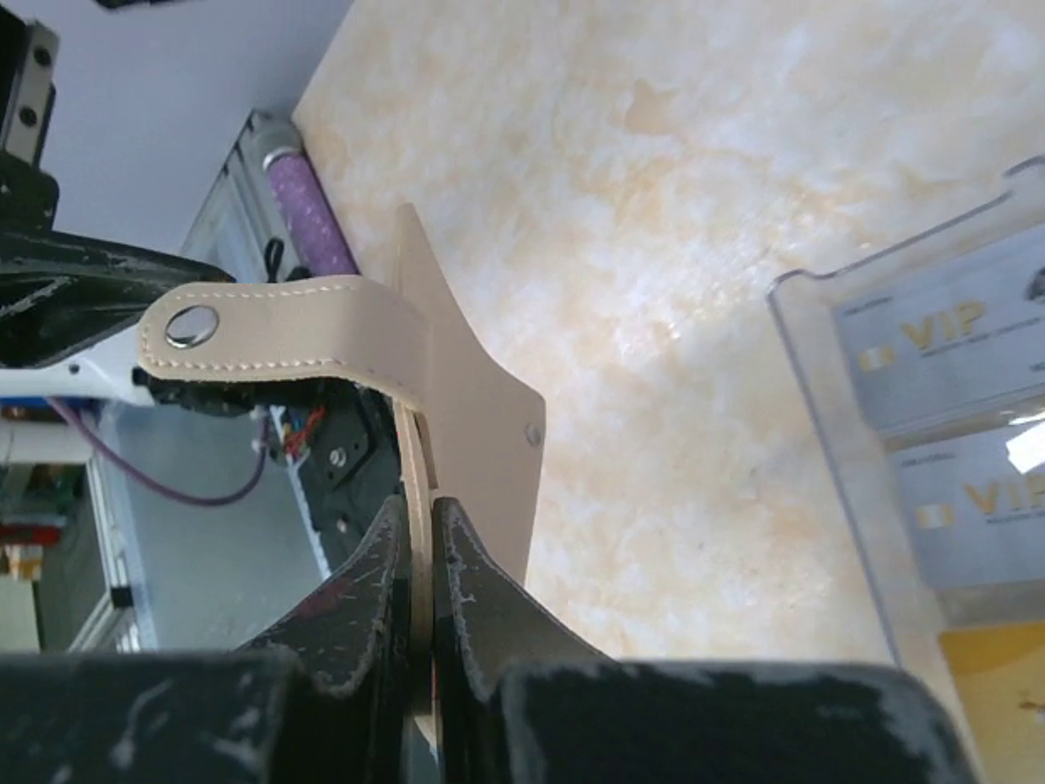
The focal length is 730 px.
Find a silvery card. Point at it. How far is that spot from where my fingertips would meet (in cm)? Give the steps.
Where the fingertips would meet: pixel (427, 510), depth ≈ 14.9 cm
Silvery card: pixel (1000, 324), depth ≈ 26.4 cm
Ahead = object depth − fingertip depth = 26.4 − 14.9 = 11.5 cm
Right of the fingertips ≈ 20.7 cm
Down from the fingertips ≈ -5.2 cm
Total distance = √(ahead² + right² + down²) = √(11.5² + 20.7² + (-5.2)²) = 24.2 cm
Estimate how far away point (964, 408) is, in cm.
27.4
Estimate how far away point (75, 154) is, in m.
0.71
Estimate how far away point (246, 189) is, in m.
0.73
